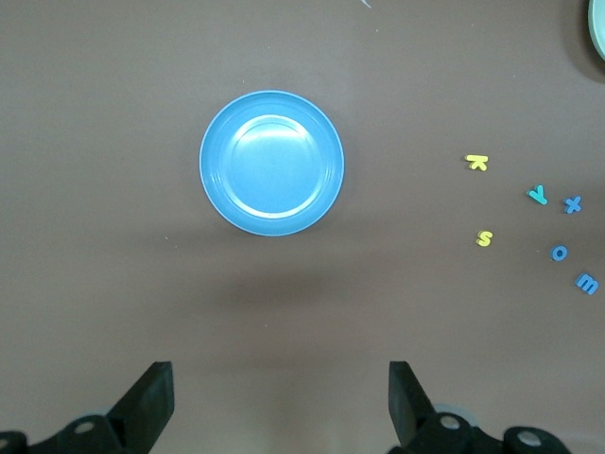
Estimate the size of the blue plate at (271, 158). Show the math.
Real size: about 19.6 cm
Edges: (271, 91), (271, 235)
Apparent size = 235 - 91 = 144 px
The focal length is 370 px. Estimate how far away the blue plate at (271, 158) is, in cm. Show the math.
Distance = focal length * real size / apparent size = 370 * 19.6 / 144 = 50.4 cm
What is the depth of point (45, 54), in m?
0.469
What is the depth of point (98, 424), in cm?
10.4
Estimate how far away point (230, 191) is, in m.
0.518
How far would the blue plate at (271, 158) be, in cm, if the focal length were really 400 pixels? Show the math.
Distance = focal length * real size / apparent size = 400 * 19.6 / 144 = 54.4 cm
